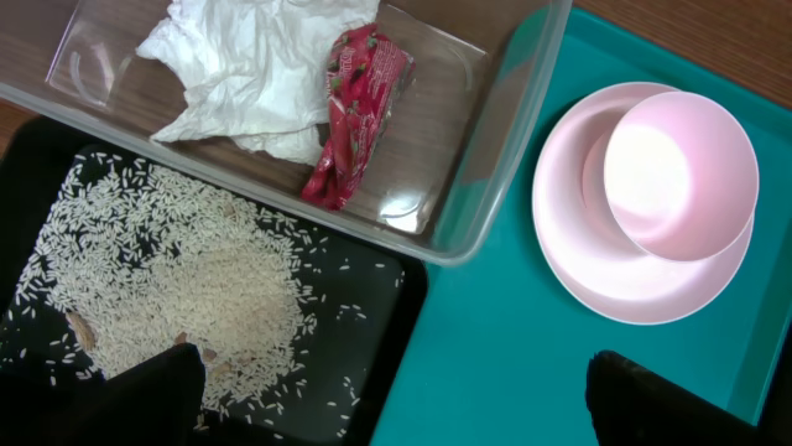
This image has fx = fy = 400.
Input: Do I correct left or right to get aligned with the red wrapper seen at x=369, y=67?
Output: left
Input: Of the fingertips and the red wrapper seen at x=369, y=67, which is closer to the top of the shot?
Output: the red wrapper seen at x=369, y=67
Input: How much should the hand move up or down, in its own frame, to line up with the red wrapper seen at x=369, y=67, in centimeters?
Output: up: 4.9cm
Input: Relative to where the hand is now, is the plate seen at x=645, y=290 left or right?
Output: right
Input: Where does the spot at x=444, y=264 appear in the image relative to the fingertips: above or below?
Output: above
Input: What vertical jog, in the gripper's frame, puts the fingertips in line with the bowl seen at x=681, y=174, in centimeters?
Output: down: 3.6cm
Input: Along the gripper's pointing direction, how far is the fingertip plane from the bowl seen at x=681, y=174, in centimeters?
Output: 24.4cm
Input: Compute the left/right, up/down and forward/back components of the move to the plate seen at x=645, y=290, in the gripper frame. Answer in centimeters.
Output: right: 20.0cm, down: 11.8cm, forward: 19.6cm
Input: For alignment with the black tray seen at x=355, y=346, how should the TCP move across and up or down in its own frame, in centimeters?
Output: left: 3.1cm, down: 14.1cm
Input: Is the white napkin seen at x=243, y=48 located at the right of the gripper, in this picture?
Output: no
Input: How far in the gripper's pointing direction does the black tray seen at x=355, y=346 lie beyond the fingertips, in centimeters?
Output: 15.8cm
